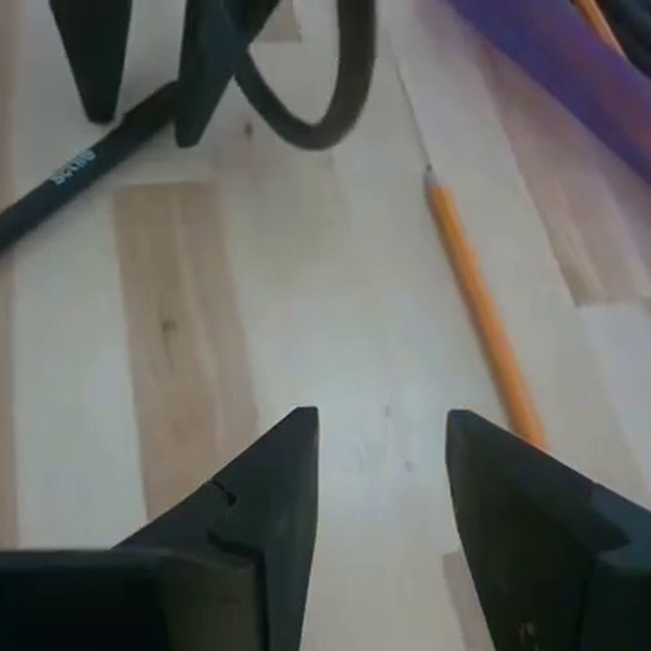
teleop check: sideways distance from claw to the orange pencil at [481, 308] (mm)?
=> Best guess: 49 mm right.
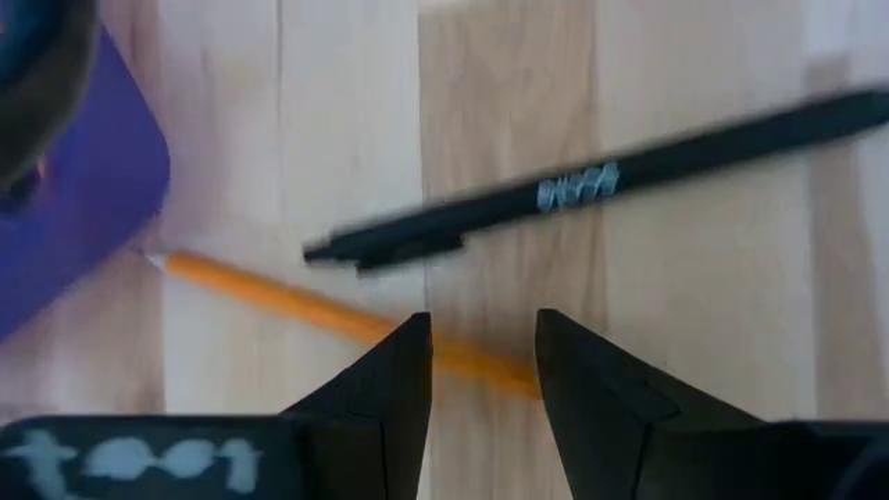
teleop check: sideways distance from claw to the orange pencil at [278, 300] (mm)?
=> Best guess: 59 mm left.
